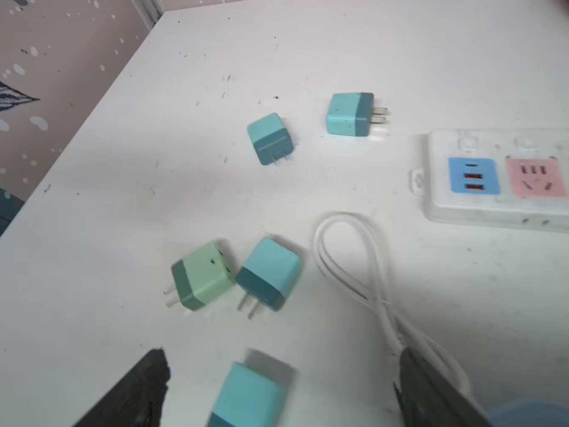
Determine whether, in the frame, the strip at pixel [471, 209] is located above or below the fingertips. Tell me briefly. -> In the frame, the strip at pixel [471, 209] is above the fingertips.
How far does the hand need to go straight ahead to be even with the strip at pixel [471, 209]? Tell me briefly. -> 132 mm forward.
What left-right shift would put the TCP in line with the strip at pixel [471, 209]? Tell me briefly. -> 150 mm to the right.
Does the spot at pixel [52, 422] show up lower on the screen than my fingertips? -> Yes.
